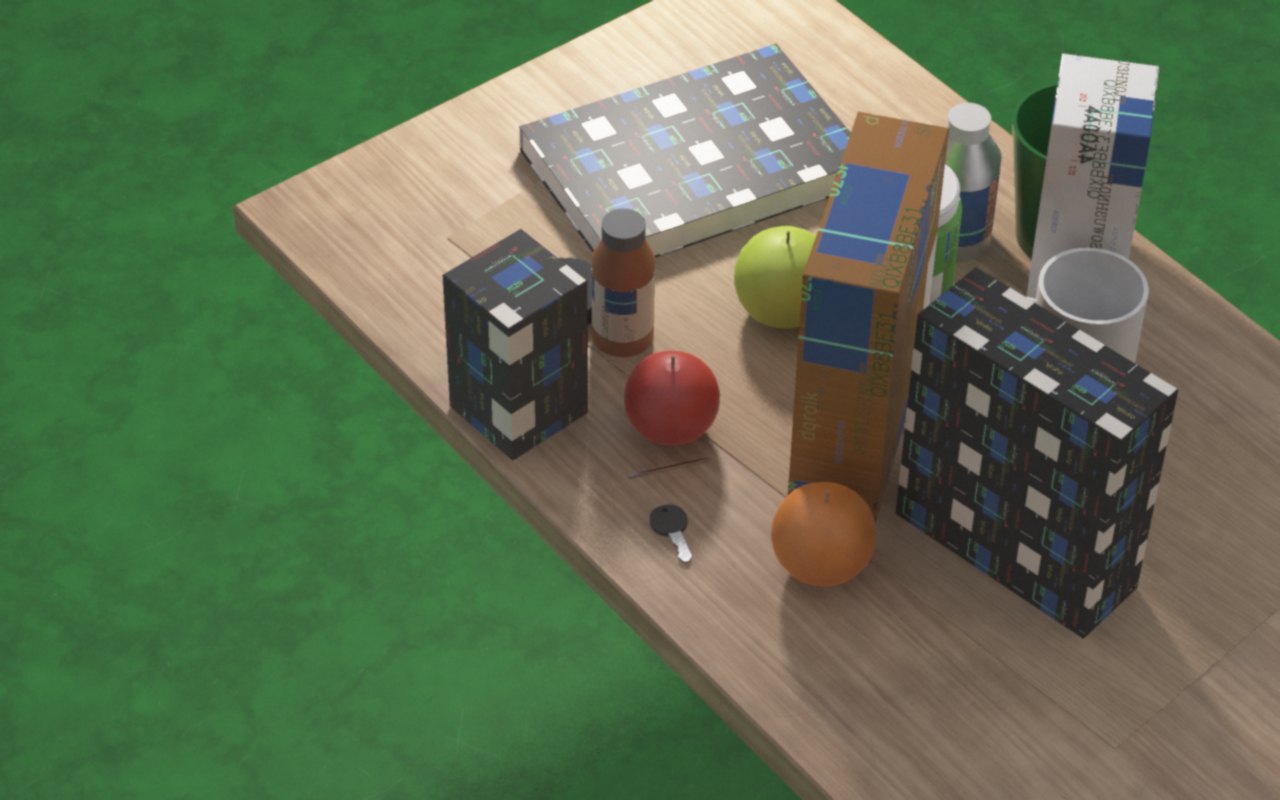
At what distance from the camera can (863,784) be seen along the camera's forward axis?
5.844 ft

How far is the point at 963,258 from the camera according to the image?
209.8 centimetres

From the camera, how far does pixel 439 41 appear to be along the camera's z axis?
3.264m

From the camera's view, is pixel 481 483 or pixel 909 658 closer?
pixel 909 658

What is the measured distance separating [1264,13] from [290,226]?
5.143 ft

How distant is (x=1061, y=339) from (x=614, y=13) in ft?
5.248

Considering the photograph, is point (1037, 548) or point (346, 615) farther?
point (346, 615)

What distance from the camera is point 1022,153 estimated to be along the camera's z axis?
6.673ft

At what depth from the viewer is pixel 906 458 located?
74.32 inches

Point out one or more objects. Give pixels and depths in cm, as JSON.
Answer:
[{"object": "bottle", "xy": [623, 286], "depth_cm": 198.1}]

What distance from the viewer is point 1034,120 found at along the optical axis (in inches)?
81.88

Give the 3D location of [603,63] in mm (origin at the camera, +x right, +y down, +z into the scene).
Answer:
(-28, -262, 2252)

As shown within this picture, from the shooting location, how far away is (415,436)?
2.847 metres

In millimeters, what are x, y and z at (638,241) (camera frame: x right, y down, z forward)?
(-1, -108, 1965)

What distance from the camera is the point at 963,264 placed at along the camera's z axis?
2099 mm

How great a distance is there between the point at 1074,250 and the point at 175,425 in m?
1.180

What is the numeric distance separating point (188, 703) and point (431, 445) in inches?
14.89

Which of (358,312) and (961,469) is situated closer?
(961,469)
